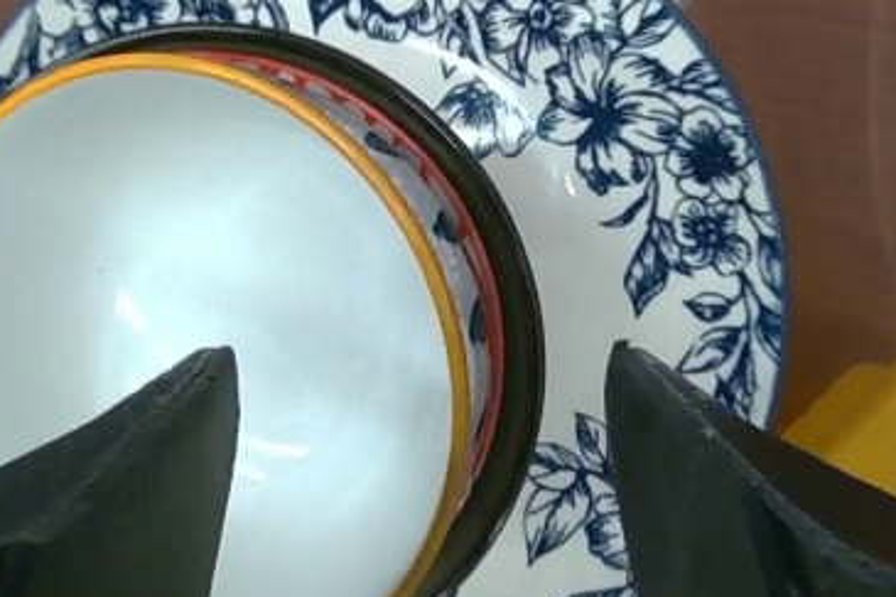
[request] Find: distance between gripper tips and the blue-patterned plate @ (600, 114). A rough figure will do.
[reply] My estimate: 11 centimetres.
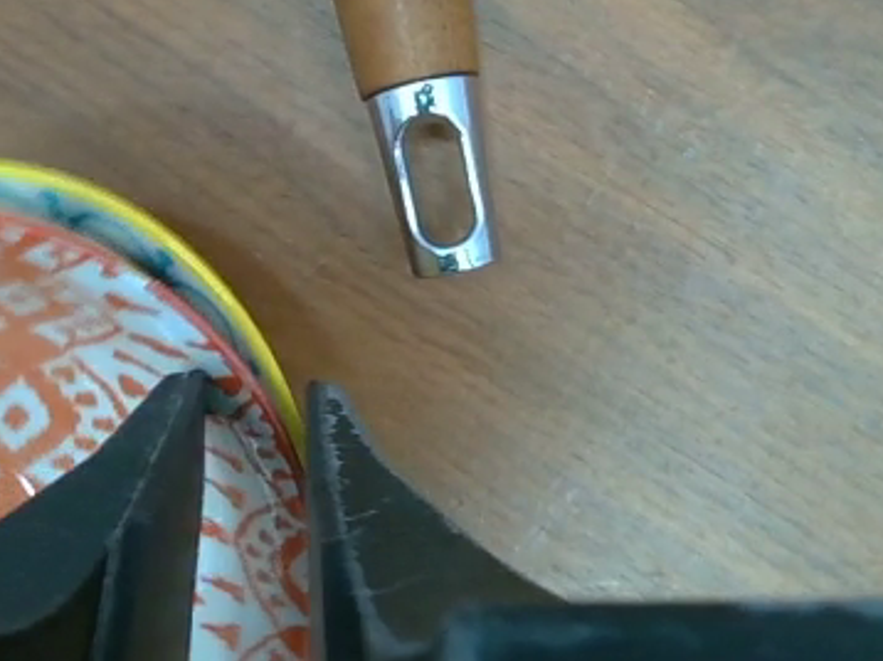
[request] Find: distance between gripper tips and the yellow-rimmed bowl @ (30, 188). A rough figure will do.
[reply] My estimate: 5 centimetres.
